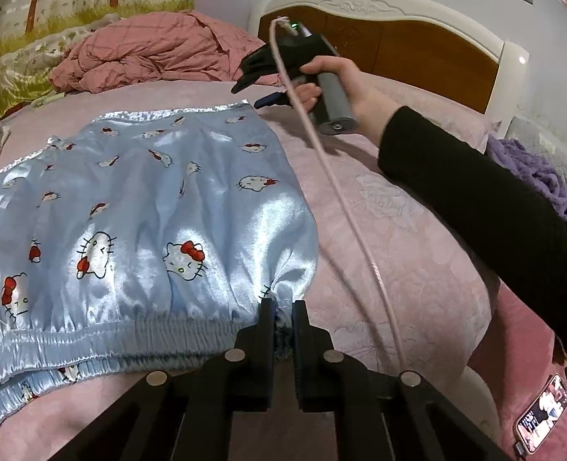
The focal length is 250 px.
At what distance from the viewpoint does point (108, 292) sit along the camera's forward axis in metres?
0.099

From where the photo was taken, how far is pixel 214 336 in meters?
0.107

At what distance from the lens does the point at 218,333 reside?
0.109 meters

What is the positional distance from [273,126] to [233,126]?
0.065m

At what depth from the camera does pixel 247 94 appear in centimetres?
54.1

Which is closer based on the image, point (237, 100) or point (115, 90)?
point (237, 100)

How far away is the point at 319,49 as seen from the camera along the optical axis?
0.809 ft

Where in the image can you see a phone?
(544, 411)

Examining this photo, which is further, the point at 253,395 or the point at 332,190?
the point at 332,190

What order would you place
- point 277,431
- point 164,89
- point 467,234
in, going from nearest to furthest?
point 277,431
point 467,234
point 164,89

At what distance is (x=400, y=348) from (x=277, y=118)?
37.3cm

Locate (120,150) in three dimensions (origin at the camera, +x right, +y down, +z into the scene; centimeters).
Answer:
(-18.4, -9.3, 23.2)

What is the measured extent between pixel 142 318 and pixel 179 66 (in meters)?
0.904

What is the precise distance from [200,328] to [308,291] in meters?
0.063

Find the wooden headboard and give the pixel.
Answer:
(404, 38)

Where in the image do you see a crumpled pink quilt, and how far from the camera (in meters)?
[150, 50], 0.645 meters

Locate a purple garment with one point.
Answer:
(527, 173)

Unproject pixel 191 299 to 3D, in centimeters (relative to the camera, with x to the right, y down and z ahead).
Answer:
(-4.6, 3.4, 11.5)

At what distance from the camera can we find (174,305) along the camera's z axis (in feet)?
0.362

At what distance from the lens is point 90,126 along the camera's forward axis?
0.272m

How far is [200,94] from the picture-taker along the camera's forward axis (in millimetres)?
518
